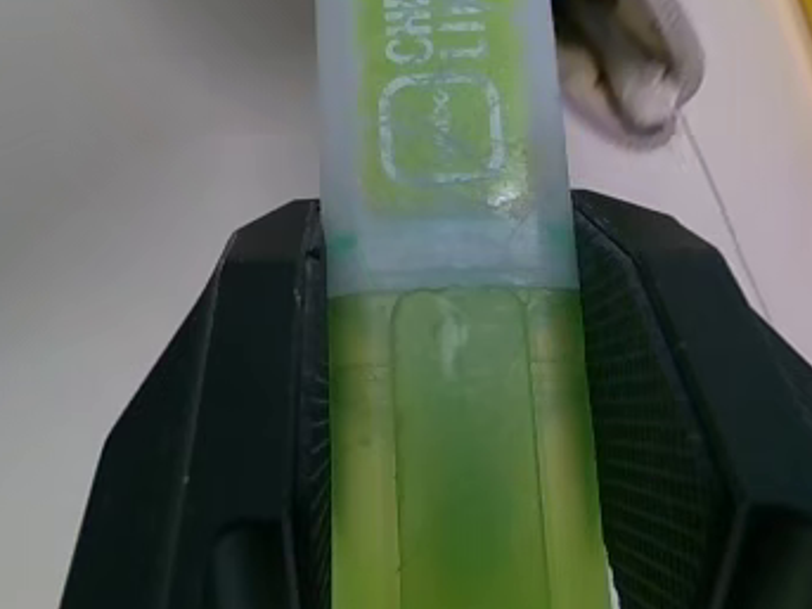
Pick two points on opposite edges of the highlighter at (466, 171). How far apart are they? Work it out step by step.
True size ~ 2.3 cm
Edges: (319, 175), (566, 169)
Size in the image = sqrt((566 - 319)**2 + (175 - 169)**2) = 247 px
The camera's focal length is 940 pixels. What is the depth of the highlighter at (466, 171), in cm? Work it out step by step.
Depth = focal length * true size / size in the image = 940 * 2.3 / 247 = 8.8 cm
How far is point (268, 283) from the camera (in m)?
0.078
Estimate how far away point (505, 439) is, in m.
0.080
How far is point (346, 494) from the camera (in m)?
0.080
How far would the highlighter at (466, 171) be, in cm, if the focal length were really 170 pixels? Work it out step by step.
Depth = focal length * true size / size in the image = 170 * 2.3 / 247 = 1.6 cm
